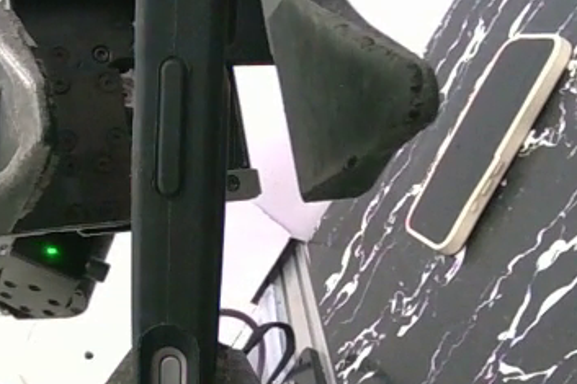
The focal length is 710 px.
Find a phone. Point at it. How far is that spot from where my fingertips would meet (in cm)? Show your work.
Where the fingertips would meet: at (184, 362), depth ≈ 14.9 cm
Phone: at (530, 59), depth ≈ 45.7 cm
Ahead = object depth − fingertip depth = 45.7 − 14.9 = 30.8 cm
Right of the fingertips ≈ 20.8 cm
Down from the fingertips ≈ -16.0 cm
Distance = √(ahead² + right² + down²) = √(30.8² + 20.8² + (-16.0)²) = 40.5 cm
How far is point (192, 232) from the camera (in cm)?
9.6
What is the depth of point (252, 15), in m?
0.24
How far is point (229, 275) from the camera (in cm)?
81.1
